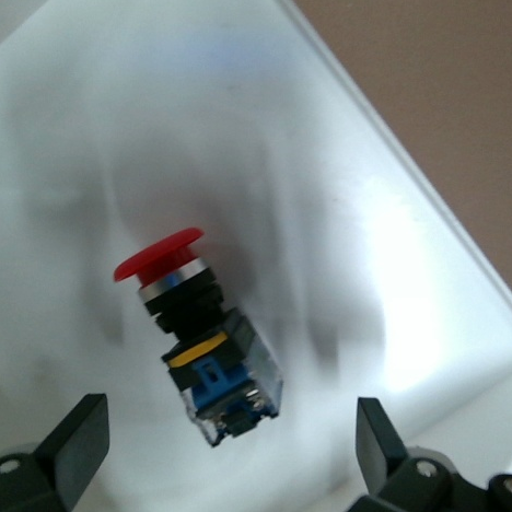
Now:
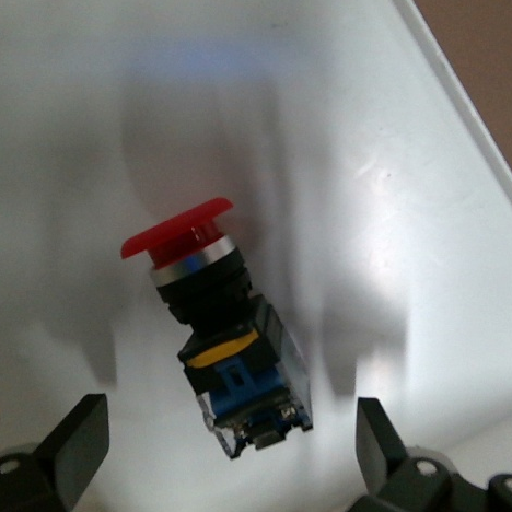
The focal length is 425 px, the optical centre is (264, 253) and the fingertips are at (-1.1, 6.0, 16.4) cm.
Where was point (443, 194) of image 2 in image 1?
[384, 210]
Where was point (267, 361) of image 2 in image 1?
[235, 358]
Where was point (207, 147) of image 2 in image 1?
[184, 187]
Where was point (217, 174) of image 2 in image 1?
[194, 209]
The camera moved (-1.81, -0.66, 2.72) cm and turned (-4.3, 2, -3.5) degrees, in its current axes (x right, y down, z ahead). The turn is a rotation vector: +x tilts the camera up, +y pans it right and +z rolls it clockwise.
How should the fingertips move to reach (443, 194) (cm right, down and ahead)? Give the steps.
Same point in image 1: (384, 210)
Lens distortion: small
With the camera's turn undone = (384, 210) rotated by (4.3, -2, 3.5) degrees = (373, 185)
Disparity in x = 373 - 443 = -70 px
Pixels from centre = 373 - 264 = 109 px
Depth = (focal length · move right - pixels from centre · move ahead) / disparity = (425 · (-1.81) - 109 · 2.72) / (-70) = (-769.25 - 296.48) / (-70) = -1065.73 / (-70) = 15.2 cm
Right of the camera = (x - centre x) · depth / focal length = (443 - 264) · 15.2 / 425 = 6.4 cm
Down from the camera = (y - centre y) · depth / focal length = (194 - 253) · 15.2 / 425 = -2.1 cm
Offset = (right, down, depth) - fingertips = (6.4, -2.1, 15.2) - (-1.1, 6.0, 16.4) = (7.5, -8.1, -1.2) cm
Is that point where the fingertips would close? no
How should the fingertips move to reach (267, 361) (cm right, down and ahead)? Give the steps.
Same point in image 1: (235, 358)
Lens distortion: small
With the camera's turn undone = (235, 358) rotated by (4.3, -2, 3.5) degrees = (215, 323)
Disparity in x = 215 - 267 = -52 px
Pixels from centre = 215 - 264 = -49 px
Depth = (focal length · move right - pixels from centre · move ahead) / disparity = (425 · (-1.81) - (-49) · 2.72) / (-52) = (-769.25 - (-133.28)) / (-52) = -635.97 / (-52) = 12.2 cm
Right of the camera = (x - centre x) · depth / focal length = (267 - 264) · 12.2 / 425 = 0.1 cm
Down from the camera = (y - centre y) · depth / focal length = (361 - 253) · 12.2 / 425 = 3.1 cm
Offset = (right, down, depth) - fingertips = (0.1, 3.1, 12.2) - (-1.1, 6.0, 16.4) = (1.2, -2.9, -4.2) cm
Is that point where the fingertips would close? no
